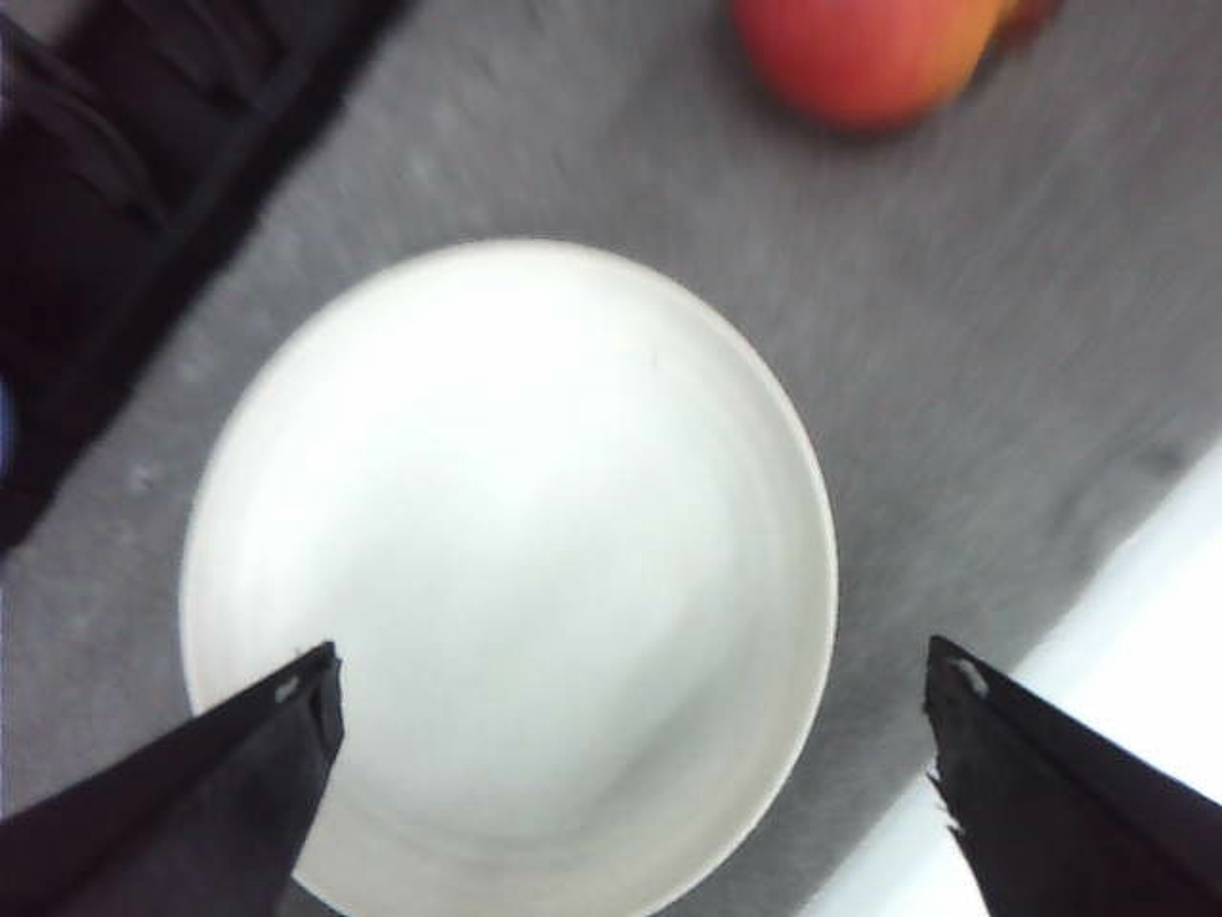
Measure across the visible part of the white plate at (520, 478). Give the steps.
Real size ~ 20.6 cm
Edges: (184, 578), (833, 578)
Size in the image = 833 - 184 = 649 px
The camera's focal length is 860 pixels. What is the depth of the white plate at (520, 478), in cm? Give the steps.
Distance = focal length * real size / size in the image = 860 * 20.6 / 649 = 27.3 cm
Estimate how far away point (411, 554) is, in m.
0.285
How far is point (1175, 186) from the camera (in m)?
0.252
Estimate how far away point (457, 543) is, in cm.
28.2
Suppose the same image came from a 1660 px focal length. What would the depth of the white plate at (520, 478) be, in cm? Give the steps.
Distance = focal length * real size / size in the image = 1660 * 20.6 / 649 = 52.7 cm
